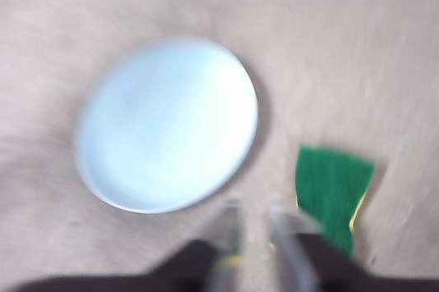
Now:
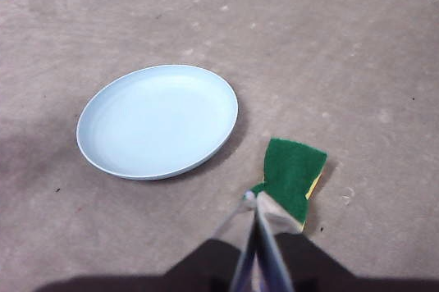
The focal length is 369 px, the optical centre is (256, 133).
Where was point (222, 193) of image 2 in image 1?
[251, 216]
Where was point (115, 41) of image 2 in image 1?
[106, 16]
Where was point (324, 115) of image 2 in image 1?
[367, 91]
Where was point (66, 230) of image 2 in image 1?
[89, 273]
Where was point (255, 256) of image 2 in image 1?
on the gripper
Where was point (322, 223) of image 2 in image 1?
[374, 253]
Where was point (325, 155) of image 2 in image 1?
[371, 166]
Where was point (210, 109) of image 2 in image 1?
[224, 102]
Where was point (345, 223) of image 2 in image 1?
[404, 250]
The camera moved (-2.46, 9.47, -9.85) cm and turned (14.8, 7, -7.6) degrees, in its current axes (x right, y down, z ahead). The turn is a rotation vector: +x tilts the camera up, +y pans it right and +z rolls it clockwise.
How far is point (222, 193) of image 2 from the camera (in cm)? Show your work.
Match in image 1: (251, 216)
Lens distortion: small
Corrected for the turn = (251, 216) rotated by (-14.8, -7, 7.6) degrees = (184, 322)
Disparity in y = 322 − 193 = 129 px
Pixels from centre = 322 − 133 = 189 px
Depth = (focal length × move down − pixels from centre × move ahead) ÷ disparity = (369 × 9.47 − 189 × (-9.85)) ÷ 129 = (3494.43 − (-1861.65)) ÷ 129 = 5356.08 ÷ 129 = 41.5 cm
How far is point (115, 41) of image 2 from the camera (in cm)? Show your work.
Match in image 1: (106, 16)
Lens distortion: small
Corrected for the turn = (106, 16) rotated by (-14.8, -7, 7.6) degrees = (71, 90)
Disparity in y = 90 − 41 = 49 px
Pixels from centre = 90 − 133 = -43 px
Depth = (focal length × move down − pixels from centre × move ahead) ÷ disparity = (369 × 9.47 − (-43) × (-9.85)) ÷ 49 = (3494.43 − 423.55) ÷ 49 = 3070.88 ÷ 49 = 62.7 cm
